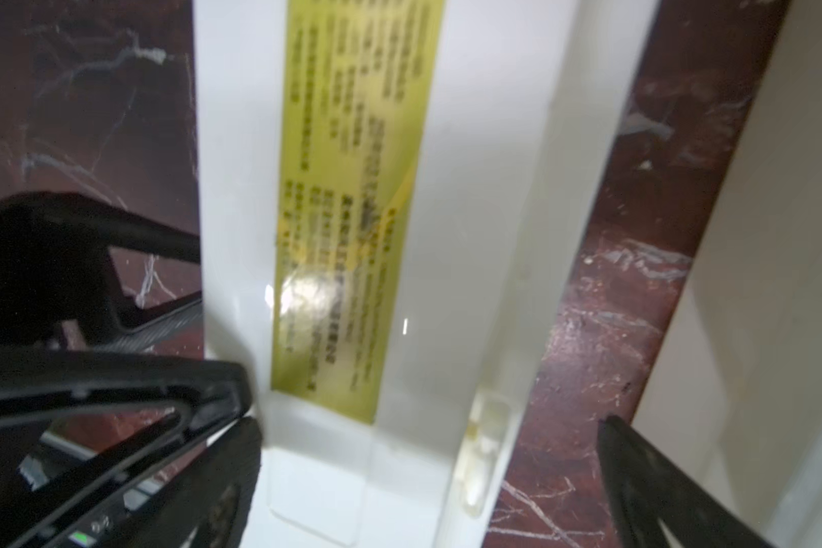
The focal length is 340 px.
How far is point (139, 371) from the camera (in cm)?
8.0
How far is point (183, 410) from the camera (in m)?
0.09
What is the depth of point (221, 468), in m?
0.08
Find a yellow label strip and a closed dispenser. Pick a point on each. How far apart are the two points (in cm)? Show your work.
Yellow label strip: pixel (360, 175), depth ~ 7.0 cm
Closed dispenser: pixel (481, 149), depth ~ 6.4 cm
Offset in the image plane ~ 2.4 cm
Depth offset = 7.0 - 6.4 = 0.6 cm
Straight-line distance = sqrt(offset in the image plane**2 + depth offset**2) = sqrt(2.4**2 + 0.6**2) = 2.5 cm
